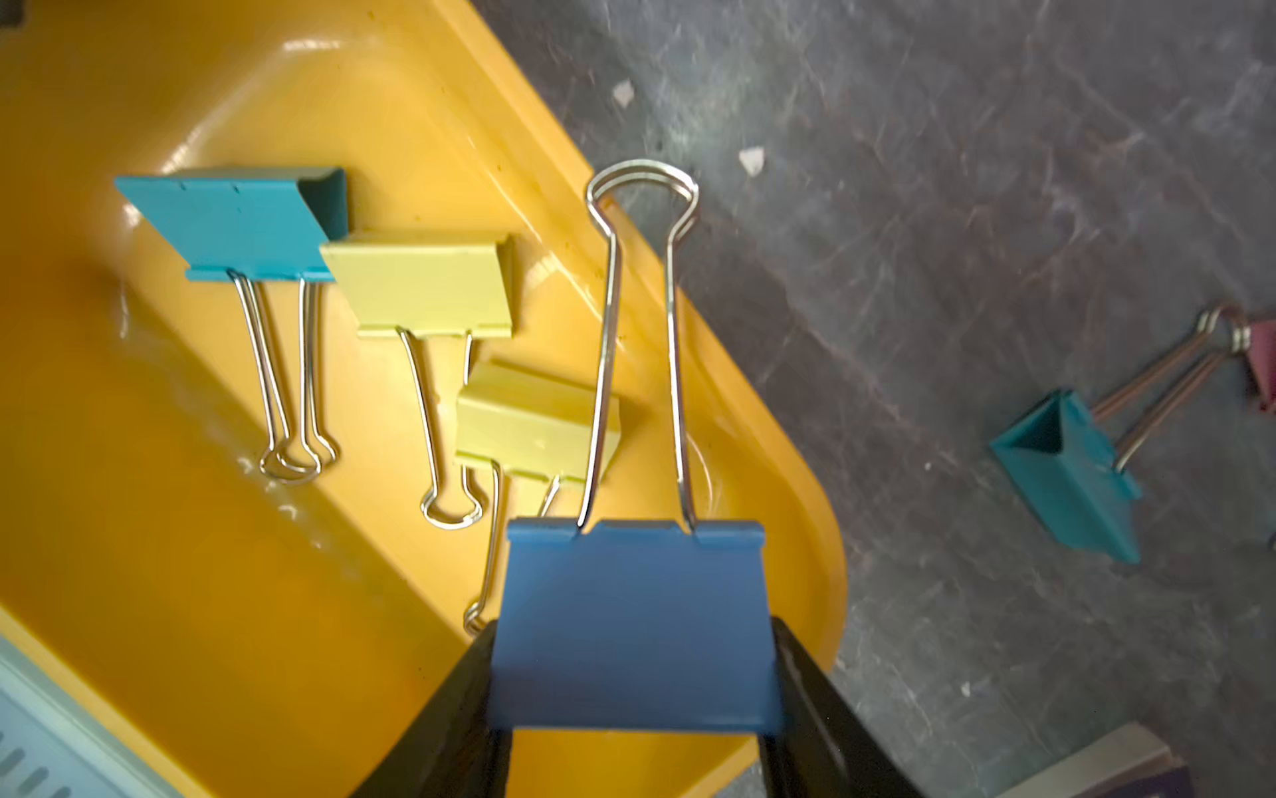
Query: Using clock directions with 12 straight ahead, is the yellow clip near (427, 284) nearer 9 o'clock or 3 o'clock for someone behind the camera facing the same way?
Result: 9 o'clock
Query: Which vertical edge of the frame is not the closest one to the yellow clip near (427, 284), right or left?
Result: right
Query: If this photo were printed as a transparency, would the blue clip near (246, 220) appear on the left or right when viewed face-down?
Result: right
